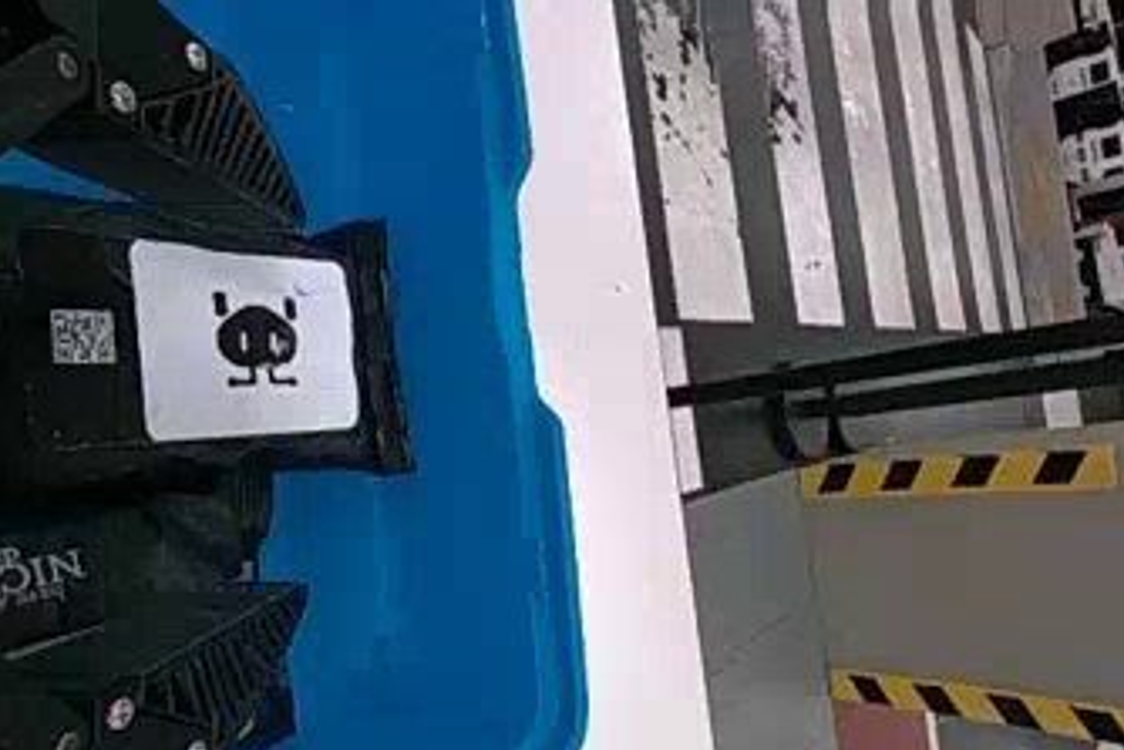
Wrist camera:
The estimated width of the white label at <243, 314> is 6.5 cm.
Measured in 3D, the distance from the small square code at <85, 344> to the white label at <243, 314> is 4.3 cm.
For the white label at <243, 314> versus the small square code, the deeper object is the white label.
